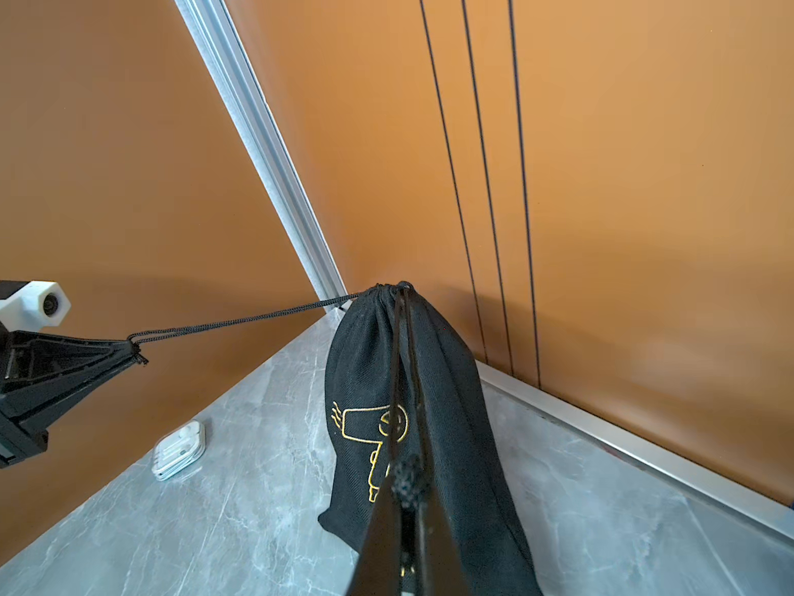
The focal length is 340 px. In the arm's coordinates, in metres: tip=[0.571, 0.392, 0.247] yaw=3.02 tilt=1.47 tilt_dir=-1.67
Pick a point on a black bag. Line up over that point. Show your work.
Black bag: at (505, 575)
Going straight down, the gripper lands at: (410, 495)
Offset right in the picture ≈ 0.017 m
Offset up in the picture ≈ 0.048 m (measured parallel to the ground, though from here the point appears below the landing spot)
Picture right, in the arm's axes = (cos(yaw), sin(yaw)) = (cos(3.02), sin(3.02)) = (-0.993, 0.121)
Picture up, in the arm's axes = (-sin(yaw), cos(yaw)) = (-0.121, -0.993)
Move = offset right × picture right + offset up × picture up = 0.017 × (-0.993, 0.121) + 0.048 × (-0.121, -0.993) = (-0.023, -0.046) m
Goal = tip + move = (0.571, 0.392) + (-0.023, -0.046) = (0.548, 0.346) m
Distance to move = √((-0.023)² + (-0.046)²) = 0.051 m
Lined up before the move (within 0.02 m)? 0.051 ≥ 0.02, so no
